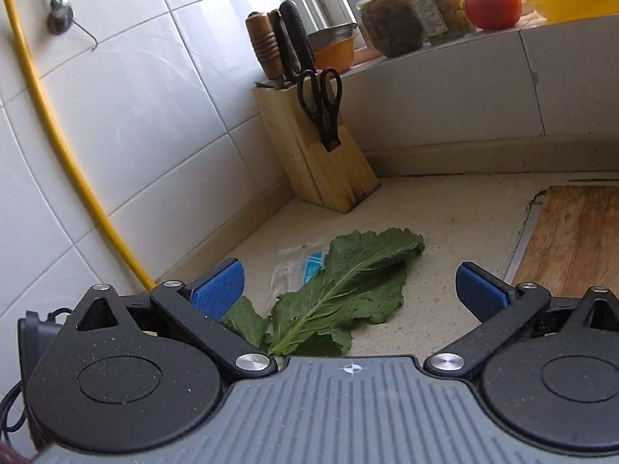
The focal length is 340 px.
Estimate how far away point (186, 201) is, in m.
0.507
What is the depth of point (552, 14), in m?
0.268
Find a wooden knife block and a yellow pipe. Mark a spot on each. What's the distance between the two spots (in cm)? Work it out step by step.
Wooden knife block: at (339, 179), depth ≈ 48.6 cm
Yellow pipe: at (79, 186), depth ≈ 37.1 cm
Difference across the image ≈ 38.1 cm
Depth difference = 48.6 - 37.1 = 11.5 cm
Total distance = √(difference across the image² + depth difference²) = √(38.1² + 11.5²) = 39.8 cm
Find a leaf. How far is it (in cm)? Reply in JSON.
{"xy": [358, 281], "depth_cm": 32.0}
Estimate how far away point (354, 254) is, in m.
0.354
